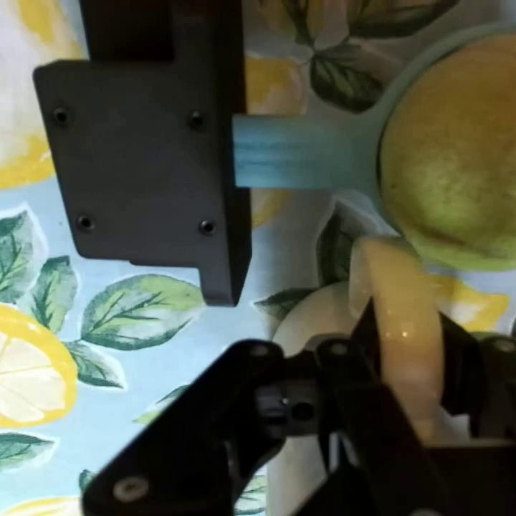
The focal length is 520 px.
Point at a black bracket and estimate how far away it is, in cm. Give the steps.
Position in the image: (140, 104)
Edges: (52, 157), (231, 149)
Apparent size = sqrt((231 - 52)**2 + (157 - 149)**2) = 179 px
Physical size ~ 4.8 cm
Distance = focal length * physical size / apparent size = 520 * 4.8 / 179 = 13.9 cm
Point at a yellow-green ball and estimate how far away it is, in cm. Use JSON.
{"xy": [503, 142], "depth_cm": 12.6}
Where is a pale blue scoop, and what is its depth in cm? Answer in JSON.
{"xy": [296, 151], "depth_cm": 15.5}
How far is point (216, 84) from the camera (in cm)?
13.3
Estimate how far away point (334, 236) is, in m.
0.21
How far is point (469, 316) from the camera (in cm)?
23.6
